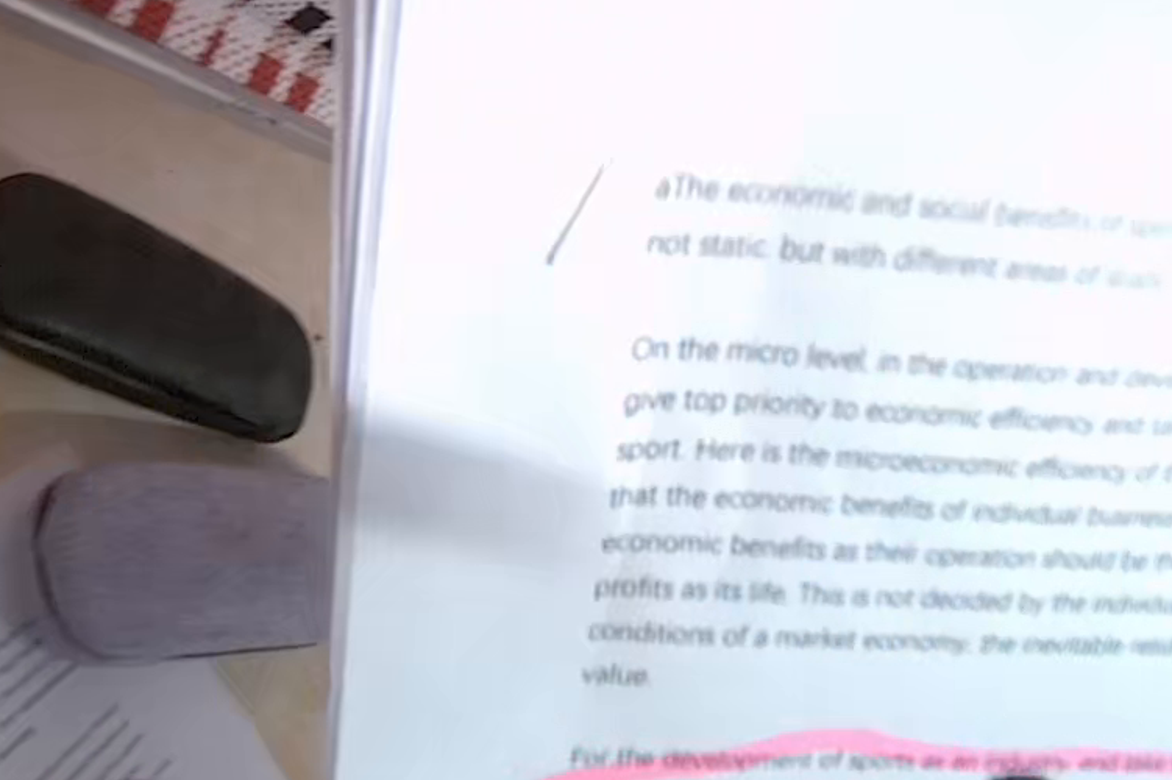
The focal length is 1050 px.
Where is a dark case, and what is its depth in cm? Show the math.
Location: (91, 294)
Edge pixels: (104, 390), (172, 238)
Apparent size = sqrt((172 - 104)**2 + (390 - 238)**2) = 167 px
True size ~ 6.1 cm
Distance = focal length * true size / apparent size = 1050 * 6.1 / 167 = 38.4 cm
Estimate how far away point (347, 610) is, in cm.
13.2
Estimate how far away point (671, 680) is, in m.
0.133
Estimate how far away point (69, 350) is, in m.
0.376
